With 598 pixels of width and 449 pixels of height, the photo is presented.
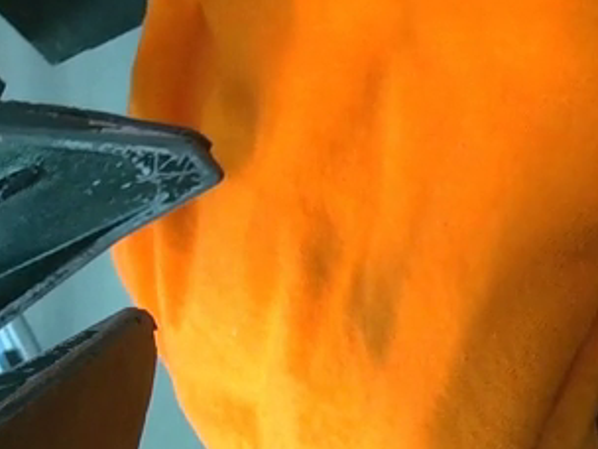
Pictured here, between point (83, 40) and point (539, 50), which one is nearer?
point (539, 50)

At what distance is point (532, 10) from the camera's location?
99 mm

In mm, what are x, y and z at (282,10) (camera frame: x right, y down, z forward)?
(-3, -42, 153)

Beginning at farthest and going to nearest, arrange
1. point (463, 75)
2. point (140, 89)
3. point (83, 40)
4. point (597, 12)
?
point (83, 40), point (140, 89), point (463, 75), point (597, 12)

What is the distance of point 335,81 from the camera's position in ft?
0.465

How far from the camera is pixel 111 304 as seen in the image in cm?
40.6

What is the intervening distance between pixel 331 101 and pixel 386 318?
4.2 centimetres

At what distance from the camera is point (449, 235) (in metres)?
0.116

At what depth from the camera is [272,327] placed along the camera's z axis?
0.166 m

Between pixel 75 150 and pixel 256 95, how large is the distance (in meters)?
0.038

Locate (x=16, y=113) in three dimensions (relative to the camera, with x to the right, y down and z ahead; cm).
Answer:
(-5.5, -2.2, 15.9)

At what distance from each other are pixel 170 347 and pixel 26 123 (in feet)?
0.253

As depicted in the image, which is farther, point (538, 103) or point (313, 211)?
point (313, 211)

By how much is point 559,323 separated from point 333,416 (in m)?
0.057

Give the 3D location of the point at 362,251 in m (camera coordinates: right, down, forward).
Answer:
(0.012, 0.005, 0.138)

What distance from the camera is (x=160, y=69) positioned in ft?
0.638

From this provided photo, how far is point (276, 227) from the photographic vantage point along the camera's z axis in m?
0.163

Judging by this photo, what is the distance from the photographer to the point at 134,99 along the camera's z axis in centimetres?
20.2

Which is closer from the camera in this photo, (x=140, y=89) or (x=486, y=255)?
(x=486, y=255)

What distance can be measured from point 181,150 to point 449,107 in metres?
0.066

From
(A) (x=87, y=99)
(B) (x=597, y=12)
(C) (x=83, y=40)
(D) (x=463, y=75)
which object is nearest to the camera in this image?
(B) (x=597, y=12)

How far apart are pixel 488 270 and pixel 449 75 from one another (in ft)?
0.099

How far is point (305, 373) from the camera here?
0.505 ft
